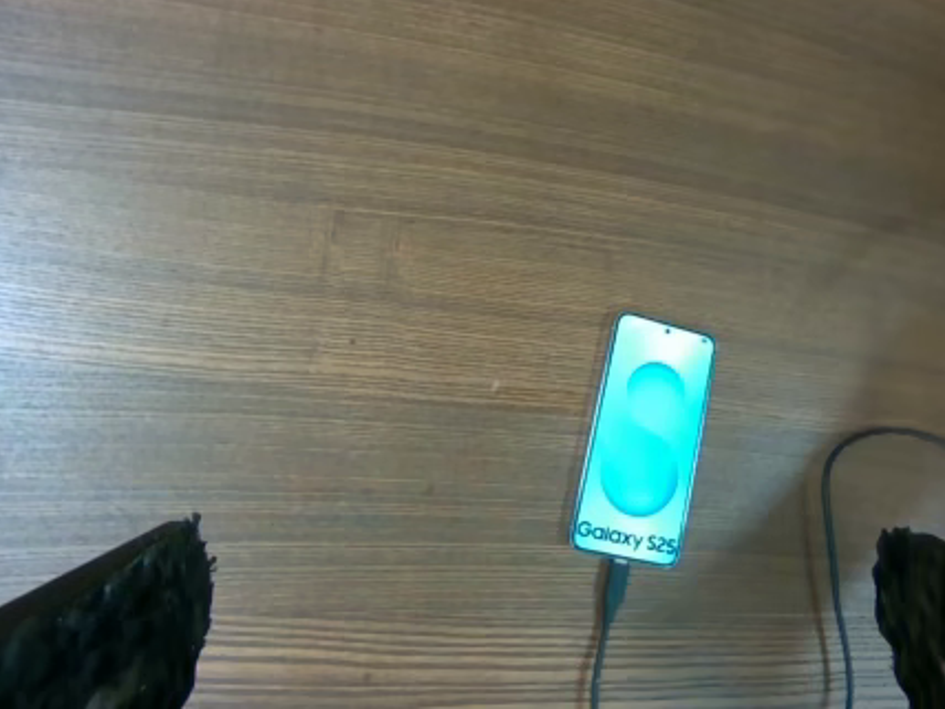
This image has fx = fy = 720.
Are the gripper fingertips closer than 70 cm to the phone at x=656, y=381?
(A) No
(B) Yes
B

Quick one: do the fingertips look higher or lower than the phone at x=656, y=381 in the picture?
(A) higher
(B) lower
B

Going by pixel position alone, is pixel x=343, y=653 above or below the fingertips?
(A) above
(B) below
B

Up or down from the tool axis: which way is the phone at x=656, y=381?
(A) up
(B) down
B

